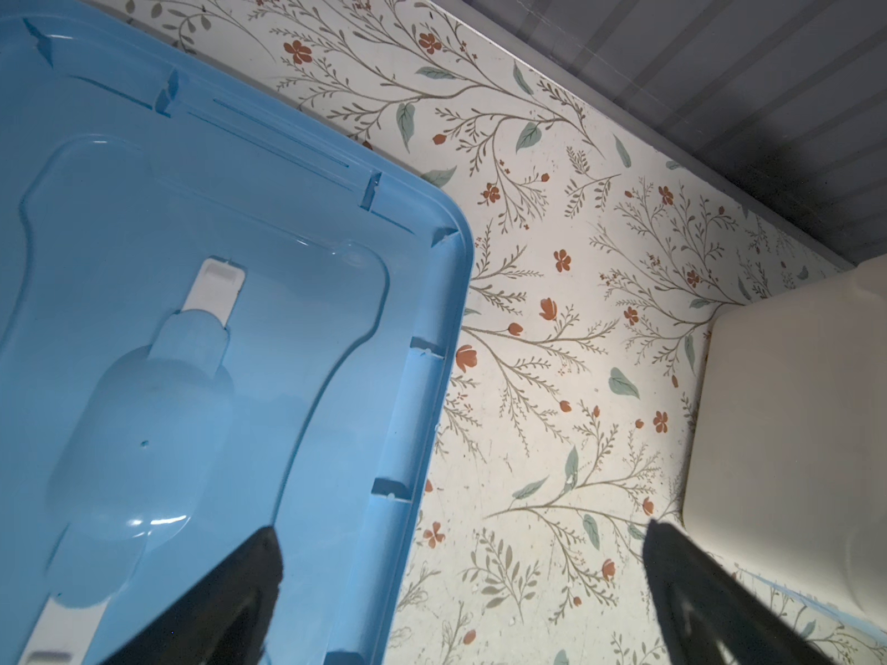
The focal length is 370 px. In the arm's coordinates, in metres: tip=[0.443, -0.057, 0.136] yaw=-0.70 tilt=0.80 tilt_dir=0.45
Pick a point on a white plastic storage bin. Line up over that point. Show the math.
White plastic storage bin: pixel (841, 488)
Spot straight below the gripper: (374, 489)
Gap right in the image ≈ 0.233 m
Gap up in the image ≈ -0.001 m
Image right, in the arm's axes = (cos(yaw), sin(yaw)) = (cos(-0.70), sin(-0.70)) = (0.765, -0.644)
Image up, in the arm's axes = (-sin(yaw), cos(yaw)) = (0.644, 0.765)
Move = gap right · image right + gap up · image up = 0.233 · (0.765, -0.644) + (-0.001) · (0.644, 0.765) = (0.178, -0.151) m
Goal = tip + move = (0.443, -0.057) + (0.178, -0.151) = (0.621, -0.208) m
Length of the move = √(0.178² + (-0.151)²) = 0.233 m
Lined up before moving (within 0.02 m)? 0.233 ≥ 0.02, so no
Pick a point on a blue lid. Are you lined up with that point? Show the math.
Blue lid: pixel (136, 430)
Spot straight below the gripper: (374, 489)
Gap right in the image ≈ -0.103 m
Gap up in the image ≈ 0.028 m
Image right, in the arm's axes = (cos(yaw), sin(yaw)) = (cos(-0.70), sin(-0.70)) = (0.765, -0.644)
Image up, in the arm's axes = (-sin(yaw), cos(yaw)) = (0.644, 0.765)
Move = gap right · image right + gap up · image up = -0.103 · (0.765, -0.644) + 0.028 · (0.644, 0.765) = (-0.061, 0.088) m
Goal = tip + move = (0.443, -0.057) + (-0.061, 0.088) = (0.382, 0.031) m
Length of the move = √((-0.061)² + 0.088²) = 0.107 m
Lined up (within 0.02 m)? 0.107 ≥ 0.02, so no
